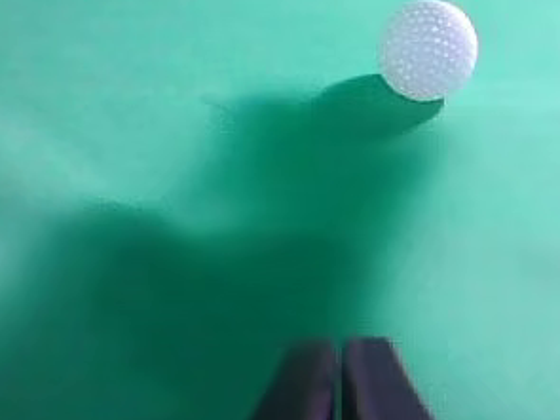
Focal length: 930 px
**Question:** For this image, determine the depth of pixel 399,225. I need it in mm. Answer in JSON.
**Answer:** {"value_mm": 297}

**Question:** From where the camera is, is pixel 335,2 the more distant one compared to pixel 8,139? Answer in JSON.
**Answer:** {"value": true}

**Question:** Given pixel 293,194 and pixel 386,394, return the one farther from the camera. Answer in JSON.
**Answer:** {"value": "pixel 293,194"}

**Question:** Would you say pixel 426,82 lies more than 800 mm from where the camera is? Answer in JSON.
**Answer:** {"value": false}

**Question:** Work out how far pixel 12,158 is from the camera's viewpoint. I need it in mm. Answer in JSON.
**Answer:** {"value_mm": 310}

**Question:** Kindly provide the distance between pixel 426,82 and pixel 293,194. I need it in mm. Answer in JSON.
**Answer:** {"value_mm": 63}

